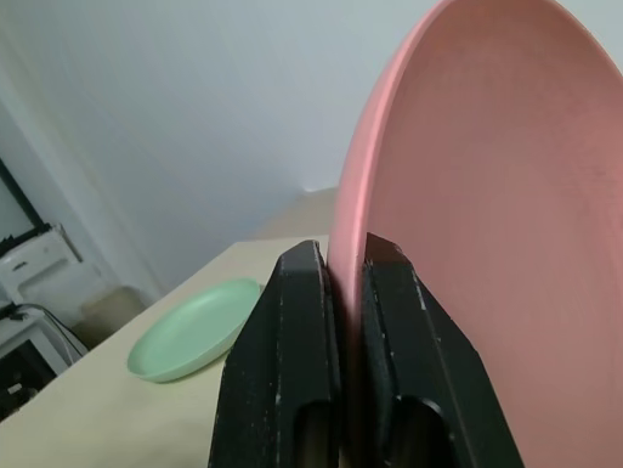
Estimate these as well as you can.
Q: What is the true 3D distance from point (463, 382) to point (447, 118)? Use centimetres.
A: 9.4 centimetres.
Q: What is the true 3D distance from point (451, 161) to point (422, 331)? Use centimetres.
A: 8.7 centimetres.
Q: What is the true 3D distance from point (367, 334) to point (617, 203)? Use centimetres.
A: 16.7 centimetres.
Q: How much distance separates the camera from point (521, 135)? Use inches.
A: 6.6 inches.
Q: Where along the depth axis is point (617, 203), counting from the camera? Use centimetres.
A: 19.1 centimetres.
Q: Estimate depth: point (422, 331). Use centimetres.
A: 6.6 centimetres.
